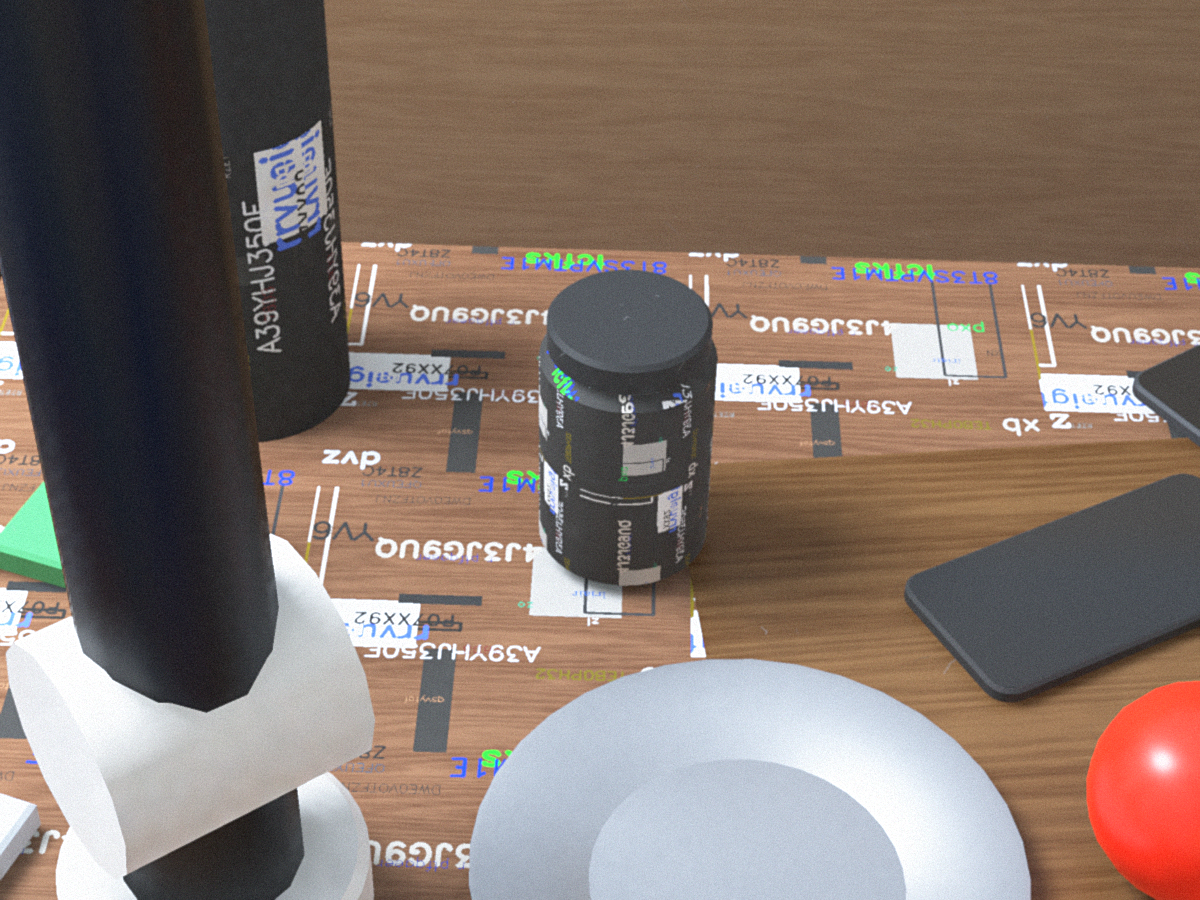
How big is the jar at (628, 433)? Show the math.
Real size ≈ 13.2 cm
Endpoints: (628, 270), (628, 584)
Apparent size = 584 - 270 = 314 px
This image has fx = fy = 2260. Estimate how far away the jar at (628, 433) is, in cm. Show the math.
Distance = focal length · real size / apparent size = 2260 · 13.2 / 314 = 95.0 cm
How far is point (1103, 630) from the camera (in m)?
0.934
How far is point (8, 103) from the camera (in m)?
0.573
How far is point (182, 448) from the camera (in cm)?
64.8
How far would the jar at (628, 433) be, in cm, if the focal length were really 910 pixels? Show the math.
Distance = focal length · real size / apparent size = 910 · 13.2 / 314 = 38.3 cm
